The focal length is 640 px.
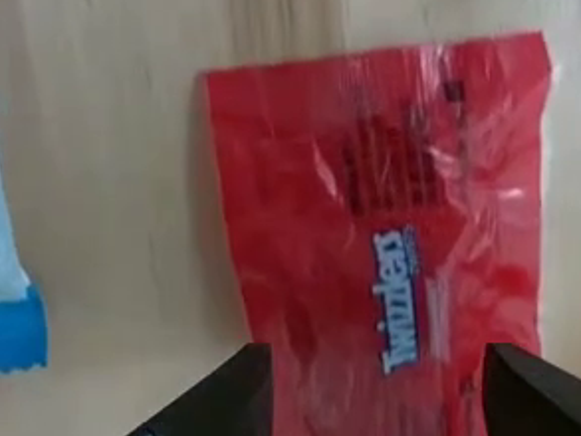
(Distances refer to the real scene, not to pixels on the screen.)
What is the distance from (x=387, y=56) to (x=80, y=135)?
0.05 m

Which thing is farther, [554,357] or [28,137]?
[554,357]

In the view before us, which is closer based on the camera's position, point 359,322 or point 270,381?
point 270,381

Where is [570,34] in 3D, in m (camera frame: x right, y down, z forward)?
(0.052, -0.034, 0.119)

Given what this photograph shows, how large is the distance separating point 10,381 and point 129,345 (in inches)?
0.80

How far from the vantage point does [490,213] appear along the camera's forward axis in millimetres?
119

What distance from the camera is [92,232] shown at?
0.11m

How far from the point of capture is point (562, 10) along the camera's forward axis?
0.12 m

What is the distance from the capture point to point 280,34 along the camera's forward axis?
10.8cm

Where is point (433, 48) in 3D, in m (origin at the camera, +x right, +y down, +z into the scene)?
(0.025, -0.029, 0.113)

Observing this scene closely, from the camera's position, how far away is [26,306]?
0.326ft

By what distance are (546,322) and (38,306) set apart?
0.320 feet

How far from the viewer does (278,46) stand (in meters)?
0.11

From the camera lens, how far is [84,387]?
11.4cm

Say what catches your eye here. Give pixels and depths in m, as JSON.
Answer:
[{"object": "red candy", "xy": [387, 292], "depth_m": 0.115}]

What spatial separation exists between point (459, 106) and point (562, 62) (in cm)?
2.3

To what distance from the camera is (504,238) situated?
0.12m
